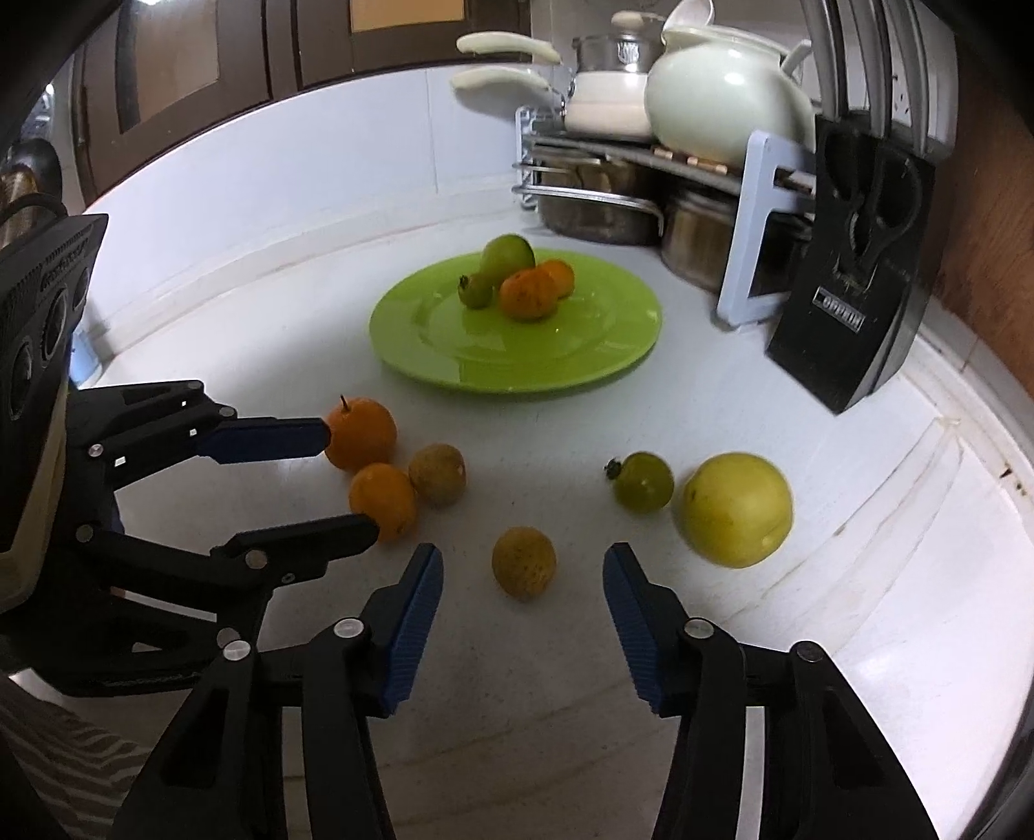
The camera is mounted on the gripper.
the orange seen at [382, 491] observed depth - 7 in
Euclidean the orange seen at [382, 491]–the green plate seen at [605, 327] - 8 in
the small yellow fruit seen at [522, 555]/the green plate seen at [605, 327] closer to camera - the small yellow fruit
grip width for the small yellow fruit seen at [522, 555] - 1 in
